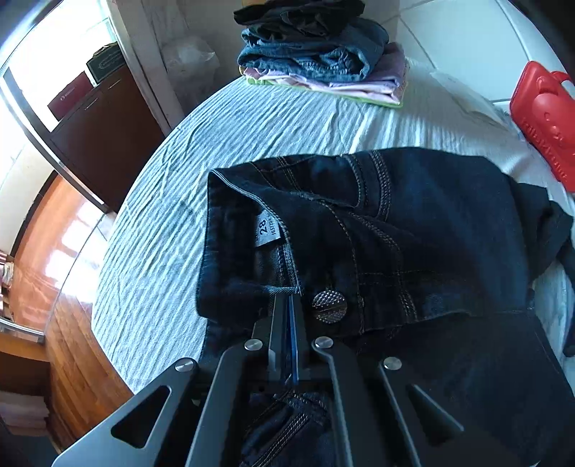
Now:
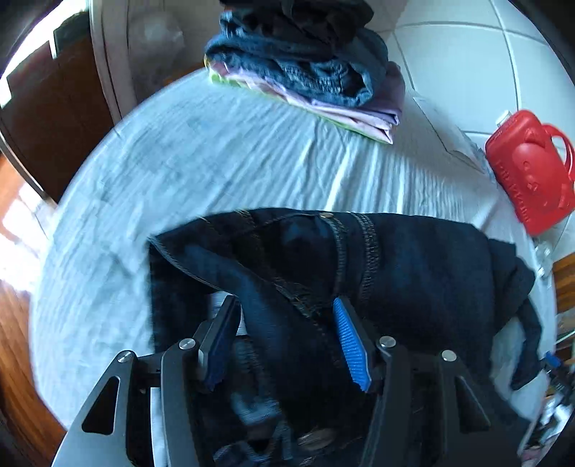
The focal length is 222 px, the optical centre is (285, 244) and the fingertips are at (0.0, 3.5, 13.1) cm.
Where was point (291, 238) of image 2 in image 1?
[317, 170]
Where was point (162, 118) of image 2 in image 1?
[212, 113]
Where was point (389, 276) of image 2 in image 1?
[404, 195]
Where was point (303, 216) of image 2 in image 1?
[325, 156]
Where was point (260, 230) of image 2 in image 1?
[292, 167]
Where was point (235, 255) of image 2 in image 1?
[273, 185]
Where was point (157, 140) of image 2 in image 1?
[211, 127]
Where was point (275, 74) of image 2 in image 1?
[295, 69]
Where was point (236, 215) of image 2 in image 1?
[274, 159]
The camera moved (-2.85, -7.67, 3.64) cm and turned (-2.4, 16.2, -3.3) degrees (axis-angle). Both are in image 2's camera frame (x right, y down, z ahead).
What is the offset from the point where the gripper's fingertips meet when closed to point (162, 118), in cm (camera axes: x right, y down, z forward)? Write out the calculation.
In image 1: (212, 113)
Lens distortion: too large to triangulate
Depth by eye: about 21.8 cm
Right of the camera: about -15.8 cm
Down from the camera: about -16.1 cm
From the fingertips = (right, down, depth) - fingertips = (-15.8, -16.1, 21.8) - (0.0, 3.5, 13.1) = (-15.8, -19.6, 8.7) cm
Between the fingers? no
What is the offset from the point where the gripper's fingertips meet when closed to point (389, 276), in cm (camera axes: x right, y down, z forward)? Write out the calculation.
In image 1: (404, 195)
Lens distortion: too large to triangulate
Depth by eye: about 15.7 cm
Right of the camera: about 8.0 cm
Down from the camera: about 2.5 cm
From the fingertips = (right, down, depth) - fingertips = (8.0, 2.5, 15.7) - (0.0, 3.5, 13.1) = (8.0, -1.0, 2.6) cm
Between the fingers? no
